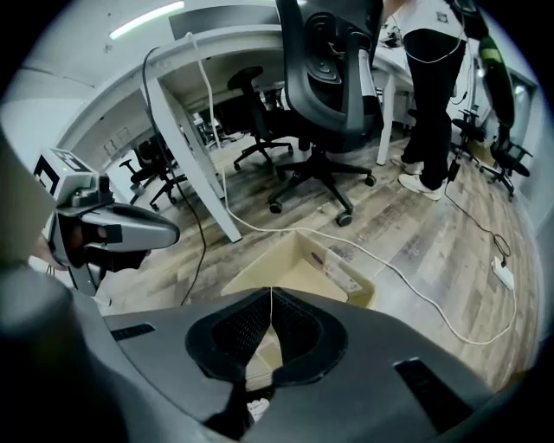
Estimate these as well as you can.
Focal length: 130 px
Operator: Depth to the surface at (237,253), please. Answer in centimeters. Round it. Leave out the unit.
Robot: 58
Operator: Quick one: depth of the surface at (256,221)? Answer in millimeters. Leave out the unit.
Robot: 699
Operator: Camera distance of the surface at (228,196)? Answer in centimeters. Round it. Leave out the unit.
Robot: 95
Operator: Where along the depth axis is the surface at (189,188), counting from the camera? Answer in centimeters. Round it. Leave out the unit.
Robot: 126
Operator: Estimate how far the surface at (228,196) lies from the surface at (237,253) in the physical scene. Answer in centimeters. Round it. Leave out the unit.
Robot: 53
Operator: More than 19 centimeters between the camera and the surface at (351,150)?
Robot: yes
